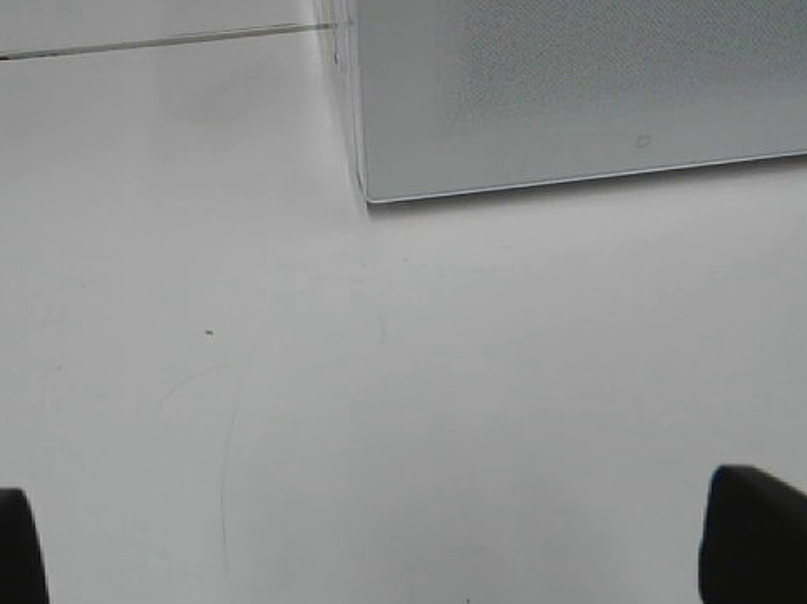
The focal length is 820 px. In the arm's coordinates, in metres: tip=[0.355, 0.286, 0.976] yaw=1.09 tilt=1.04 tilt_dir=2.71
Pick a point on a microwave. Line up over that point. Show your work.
Microwave: pixel (483, 87)
Where the gripper would land: below the image
Offset right in the image ≈ 0.052 m
Offset up in the image ≈ 0.342 m
Image right, in the arm's axes = (cos(yaw), sin(yaw)) = (cos(1.09), sin(1.09)) = (0.462, 0.887)
Image up, in the arm's axes = (-sin(yaw), cos(yaw)) = (-0.887, 0.462)
Move = offset right · image right + offset up · image up = 0.052 · (0.462, 0.887) + 0.342 · (-0.887, 0.462) = (-0.279, 0.204) m
Target = tip + move = (0.355, 0.286) + (-0.279, 0.204) = (0.076, 0.490) m
Length of the move = √((-0.279)² + 0.204²) = 0.346 m
Lined up before the move (within 0.02 m)? 0.346 ≥ 0.02, so no
